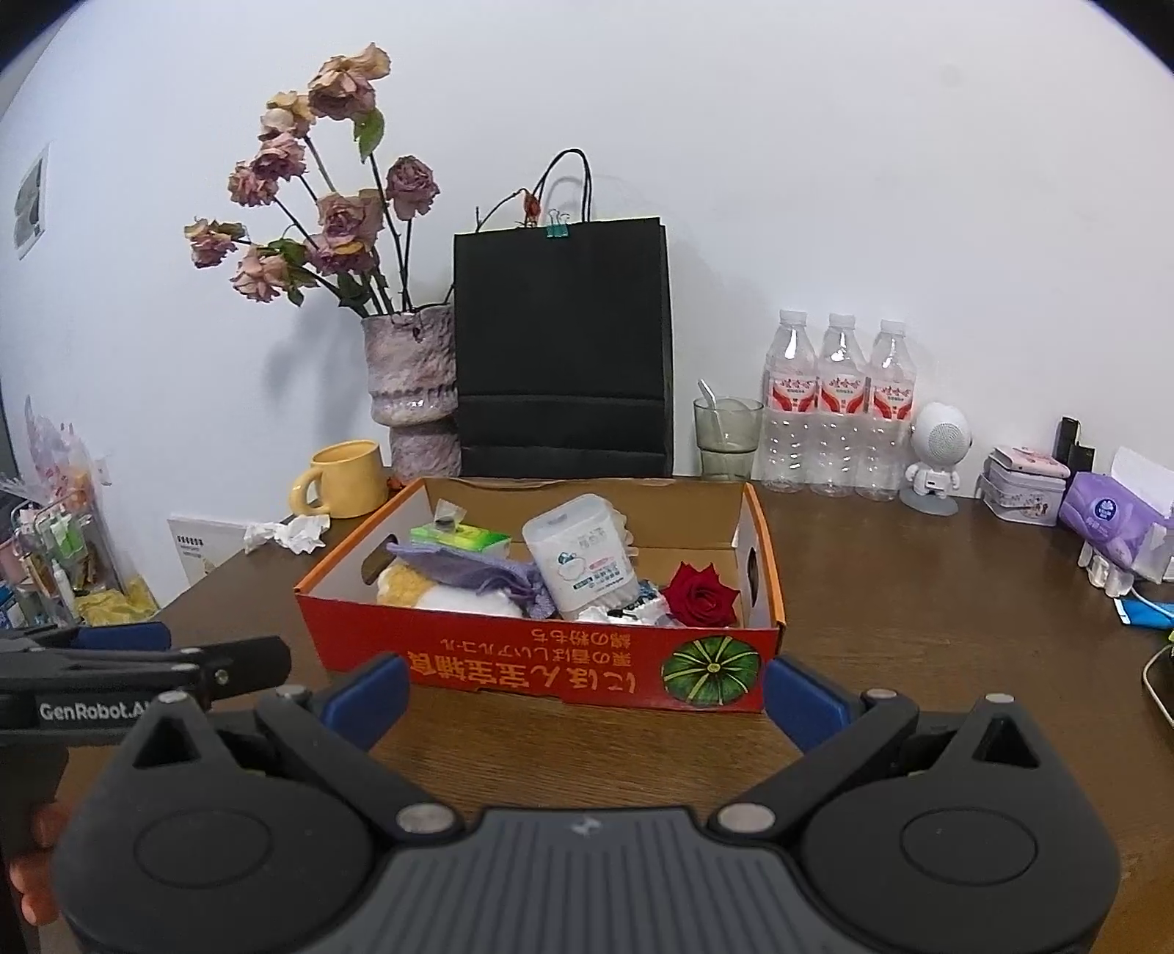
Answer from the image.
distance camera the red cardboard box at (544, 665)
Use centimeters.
About 33.1 cm.
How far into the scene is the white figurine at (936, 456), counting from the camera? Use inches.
About 22.2 in.
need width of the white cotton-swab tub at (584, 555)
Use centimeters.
About 6.4 cm.
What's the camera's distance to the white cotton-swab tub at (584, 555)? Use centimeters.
About 39.1 cm.
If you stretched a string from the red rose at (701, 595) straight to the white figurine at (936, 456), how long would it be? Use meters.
About 0.410 m.
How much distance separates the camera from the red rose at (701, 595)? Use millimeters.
About 382 mm.
